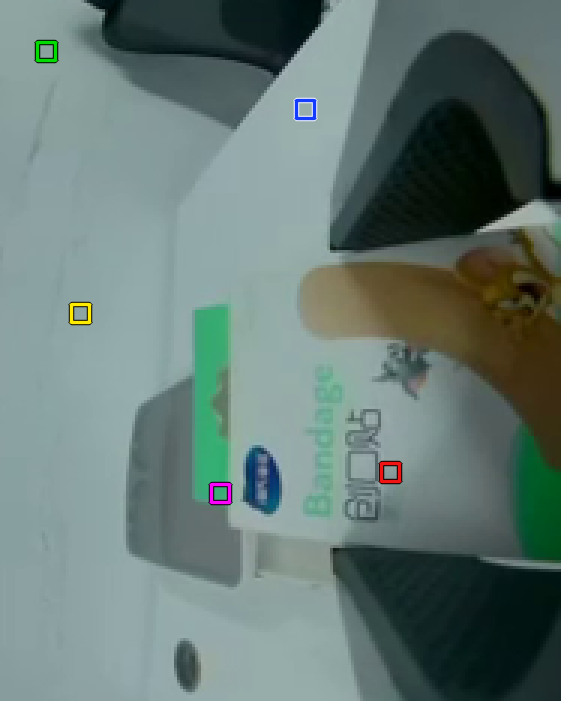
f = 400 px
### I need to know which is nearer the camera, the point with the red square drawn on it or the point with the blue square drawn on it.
The point with the red square drawn on it

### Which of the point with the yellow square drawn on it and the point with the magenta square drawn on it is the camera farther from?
The point with the yellow square drawn on it

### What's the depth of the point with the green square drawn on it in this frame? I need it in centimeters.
75.9 cm

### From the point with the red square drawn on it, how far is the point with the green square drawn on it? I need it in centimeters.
117.1 cm

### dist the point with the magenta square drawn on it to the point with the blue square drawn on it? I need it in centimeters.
53.7 cm

